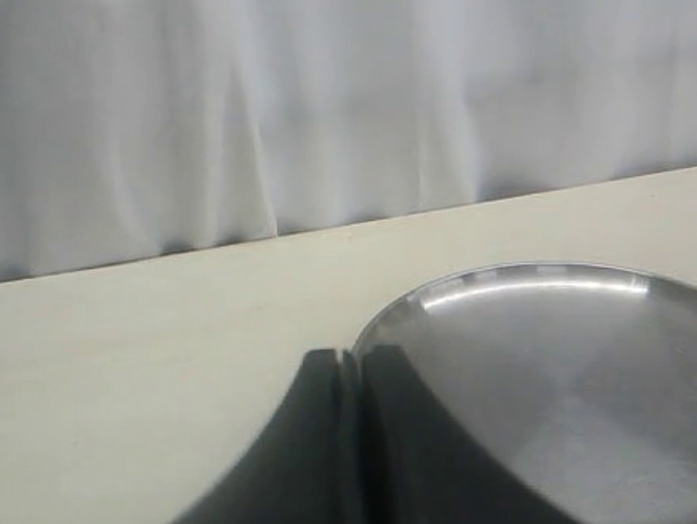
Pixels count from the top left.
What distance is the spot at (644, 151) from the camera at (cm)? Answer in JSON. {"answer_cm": 73.5}
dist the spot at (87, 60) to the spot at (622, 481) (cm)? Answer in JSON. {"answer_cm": 47.3}
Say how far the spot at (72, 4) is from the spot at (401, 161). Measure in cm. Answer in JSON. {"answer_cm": 29.2}
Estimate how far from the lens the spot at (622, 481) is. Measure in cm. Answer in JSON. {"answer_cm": 38.3}
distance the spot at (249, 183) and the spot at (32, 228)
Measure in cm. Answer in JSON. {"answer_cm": 18.1}
